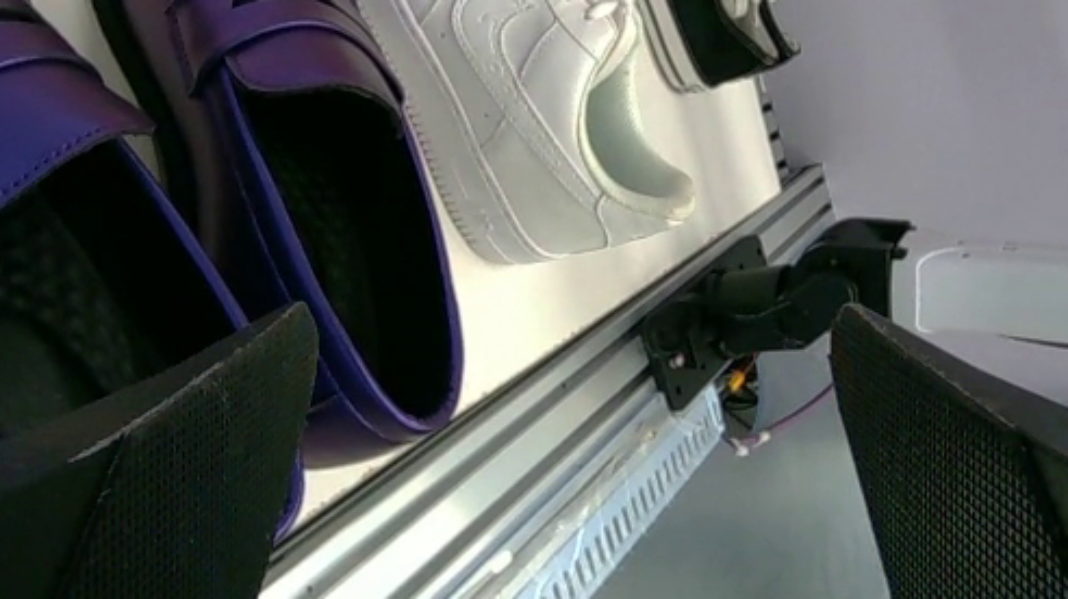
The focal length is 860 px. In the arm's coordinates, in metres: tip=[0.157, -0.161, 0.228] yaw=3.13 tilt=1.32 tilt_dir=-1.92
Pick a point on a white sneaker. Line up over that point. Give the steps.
White sneaker: at (498, 14)
Going straight down, the gripper lands at: (87, 370)
Error right in the picture ≈ 0.142 m
Error up in the picture ≈ 0.170 m
Picture right, in the arm's axes = (cos(yaw), sin(yaw)) = (cos(3.13), sin(3.13)) = (-1.000, 0.012)
Picture up, in the arm's axes = (-sin(yaw), cos(yaw)) = (-0.012, -1.000)
Move = error right * picture right + error up * picture up = 0.142 * (-1.000, 0.012) + 0.170 * (-0.012, -1.000) = (-0.144, -0.168) m
Target = tip + move = (0.157, -0.161) + (-0.144, -0.168) = (0.013, -0.329) m
Length of the move = sqrt((-0.144)^2 + (-0.168)^2) = 0.221 m
Lined up to begin with (within 0.02 m)? 0.221 >= 0.02, so no
